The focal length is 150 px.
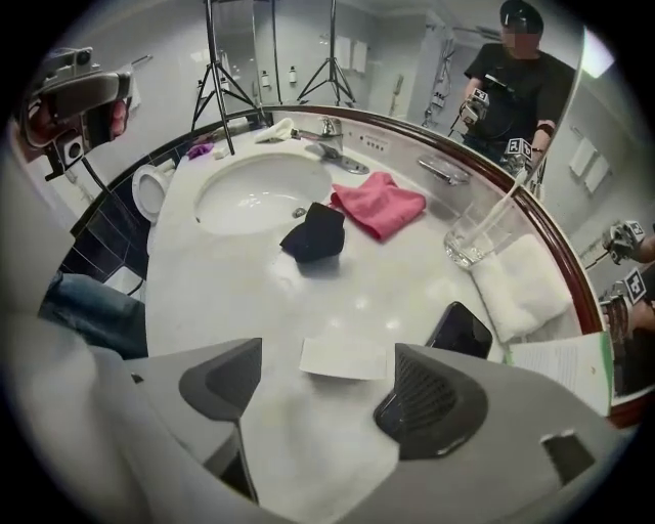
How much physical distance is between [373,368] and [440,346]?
0.091 meters

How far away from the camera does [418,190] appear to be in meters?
0.326

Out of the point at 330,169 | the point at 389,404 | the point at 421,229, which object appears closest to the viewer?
the point at 389,404

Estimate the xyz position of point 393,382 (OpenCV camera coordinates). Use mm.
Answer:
(64, 117, 127)

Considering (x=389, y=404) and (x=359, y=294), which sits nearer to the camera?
(x=389, y=404)

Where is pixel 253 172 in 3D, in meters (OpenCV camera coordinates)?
(-0.269, -0.328, 0.464)

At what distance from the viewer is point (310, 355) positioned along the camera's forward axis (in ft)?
0.352

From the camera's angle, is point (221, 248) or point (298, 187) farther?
point (298, 187)

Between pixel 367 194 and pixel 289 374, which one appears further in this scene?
pixel 367 194

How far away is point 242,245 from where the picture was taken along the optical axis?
0.216 metres

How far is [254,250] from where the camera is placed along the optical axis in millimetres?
211

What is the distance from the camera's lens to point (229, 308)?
163mm

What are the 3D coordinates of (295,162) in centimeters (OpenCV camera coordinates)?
(-11.4, -34.3, 45.1)

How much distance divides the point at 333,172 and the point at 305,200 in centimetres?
19.5

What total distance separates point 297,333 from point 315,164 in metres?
0.441

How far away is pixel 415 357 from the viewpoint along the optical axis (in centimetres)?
6.1

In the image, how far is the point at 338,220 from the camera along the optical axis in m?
0.205

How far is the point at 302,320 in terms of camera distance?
0.161 m

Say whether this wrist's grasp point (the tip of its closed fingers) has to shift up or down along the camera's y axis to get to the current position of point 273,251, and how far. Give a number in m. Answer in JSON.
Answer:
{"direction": "up", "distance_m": 0.073}

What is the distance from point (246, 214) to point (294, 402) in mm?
500

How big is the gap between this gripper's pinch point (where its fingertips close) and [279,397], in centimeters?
8.4

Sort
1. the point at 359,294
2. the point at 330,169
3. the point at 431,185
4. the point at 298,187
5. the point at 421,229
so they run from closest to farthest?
the point at 359,294
the point at 421,229
the point at 431,185
the point at 330,169
the point at 298,187

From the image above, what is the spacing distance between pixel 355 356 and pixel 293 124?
0.821 metres

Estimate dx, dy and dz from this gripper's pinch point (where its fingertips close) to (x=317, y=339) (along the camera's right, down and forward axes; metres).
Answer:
(-0.005, 0.024, 0.044)

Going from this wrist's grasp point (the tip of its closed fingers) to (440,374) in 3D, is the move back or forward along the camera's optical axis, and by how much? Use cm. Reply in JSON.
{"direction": "back", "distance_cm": 6.3}

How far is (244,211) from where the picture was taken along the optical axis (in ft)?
1.469

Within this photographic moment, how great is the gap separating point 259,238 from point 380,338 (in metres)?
0.213
